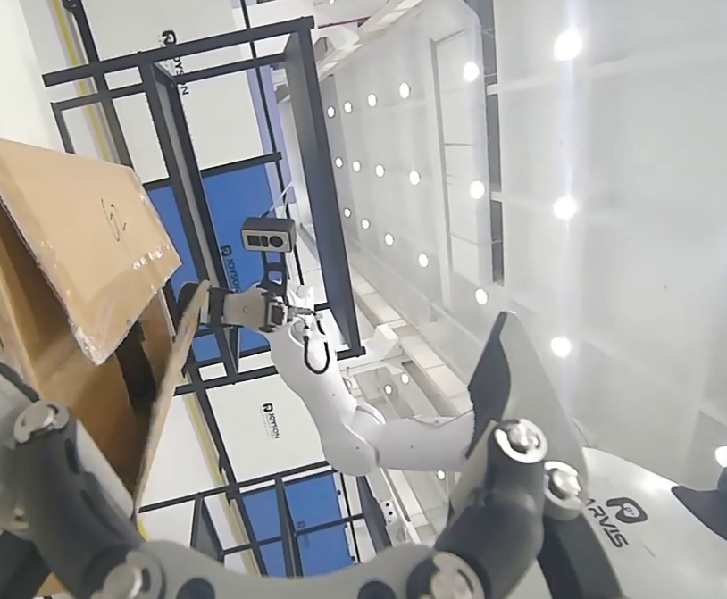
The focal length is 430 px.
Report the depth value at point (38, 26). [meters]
1.850
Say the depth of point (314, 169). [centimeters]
104.3
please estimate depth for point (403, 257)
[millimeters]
7379
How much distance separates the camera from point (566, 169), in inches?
203.6
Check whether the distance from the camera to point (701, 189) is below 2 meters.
No.
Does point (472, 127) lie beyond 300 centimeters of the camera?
Yes.
